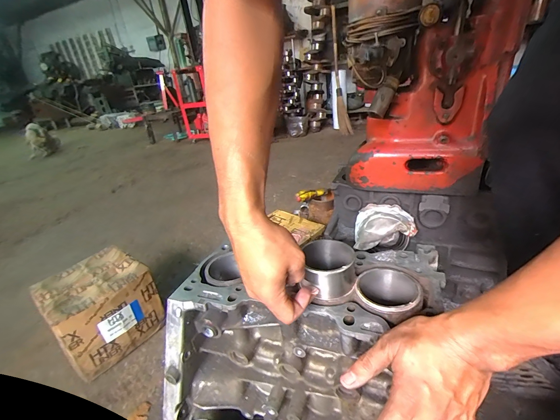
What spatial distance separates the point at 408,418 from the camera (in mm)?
237

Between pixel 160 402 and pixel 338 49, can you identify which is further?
pixel 338 49

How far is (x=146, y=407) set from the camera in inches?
21.15

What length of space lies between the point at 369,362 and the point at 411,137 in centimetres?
50.2

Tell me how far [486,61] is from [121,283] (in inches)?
34.23

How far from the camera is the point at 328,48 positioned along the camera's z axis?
239.7 centimetres

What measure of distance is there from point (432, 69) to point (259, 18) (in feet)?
1.41

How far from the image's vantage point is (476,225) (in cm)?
64.5

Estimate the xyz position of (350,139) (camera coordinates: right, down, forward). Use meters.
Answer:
(0.631, -0.631, 2.470)

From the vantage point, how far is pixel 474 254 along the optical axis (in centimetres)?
65.0

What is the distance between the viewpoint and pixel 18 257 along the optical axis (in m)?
1.15

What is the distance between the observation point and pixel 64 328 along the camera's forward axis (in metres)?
0.55

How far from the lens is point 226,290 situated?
1.349 feet

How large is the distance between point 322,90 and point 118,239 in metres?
2.11

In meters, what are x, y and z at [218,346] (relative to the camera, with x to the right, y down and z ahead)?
(-0.098, 0.217, 0.439)

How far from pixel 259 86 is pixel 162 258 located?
903mm

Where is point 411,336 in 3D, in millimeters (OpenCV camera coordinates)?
(127, 122, 267)

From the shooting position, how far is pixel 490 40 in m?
0.50

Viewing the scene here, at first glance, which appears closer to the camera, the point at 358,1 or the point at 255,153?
the point at 255,153

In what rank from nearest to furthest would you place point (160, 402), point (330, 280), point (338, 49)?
point (330, 280)
point (160, 402)
point (338, 49)

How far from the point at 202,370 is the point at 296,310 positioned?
0.23 metres

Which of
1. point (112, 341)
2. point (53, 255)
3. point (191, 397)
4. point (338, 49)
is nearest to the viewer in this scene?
point (191, 397)

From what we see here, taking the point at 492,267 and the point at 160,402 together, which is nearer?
the point at 160,402
